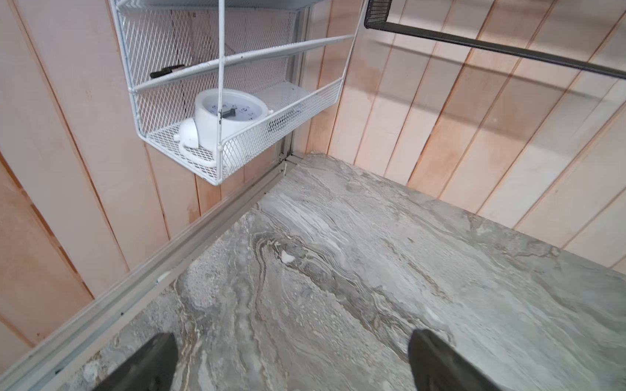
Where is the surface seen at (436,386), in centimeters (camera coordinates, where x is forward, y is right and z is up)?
(8.0, 3.8, -5.6)

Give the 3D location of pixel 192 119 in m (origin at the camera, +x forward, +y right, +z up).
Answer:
(0.271, -0.137, 0.080)

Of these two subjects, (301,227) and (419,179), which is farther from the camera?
(419,179)

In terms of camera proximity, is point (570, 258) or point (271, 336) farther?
point (570, 258)

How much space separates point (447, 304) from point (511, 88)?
0.318 m

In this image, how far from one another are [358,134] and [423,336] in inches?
18.89

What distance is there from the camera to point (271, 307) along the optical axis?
29.3 centimetres

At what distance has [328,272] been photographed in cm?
34.6

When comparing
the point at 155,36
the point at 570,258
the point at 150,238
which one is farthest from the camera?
the point at 570,258

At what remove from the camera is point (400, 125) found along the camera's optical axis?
0.492m

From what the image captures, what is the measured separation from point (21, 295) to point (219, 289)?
0.631 feet

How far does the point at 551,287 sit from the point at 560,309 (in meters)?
0.037

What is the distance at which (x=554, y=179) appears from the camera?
0.434 meters

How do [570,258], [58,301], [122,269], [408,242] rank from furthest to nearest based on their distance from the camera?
[570,258] > [408,242] > [122,269] > [58,301]

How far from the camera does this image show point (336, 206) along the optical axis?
0.453 m

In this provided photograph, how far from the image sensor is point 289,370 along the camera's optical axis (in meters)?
0.249

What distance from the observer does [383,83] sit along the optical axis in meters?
0.471

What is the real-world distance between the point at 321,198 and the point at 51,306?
390 mm

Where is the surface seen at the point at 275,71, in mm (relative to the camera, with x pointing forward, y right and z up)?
(454, -70, 212)

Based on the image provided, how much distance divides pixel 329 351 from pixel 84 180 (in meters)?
0.312

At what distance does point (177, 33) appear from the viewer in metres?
0.256

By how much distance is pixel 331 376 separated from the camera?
253 mm

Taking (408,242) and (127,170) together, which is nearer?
(127,170)
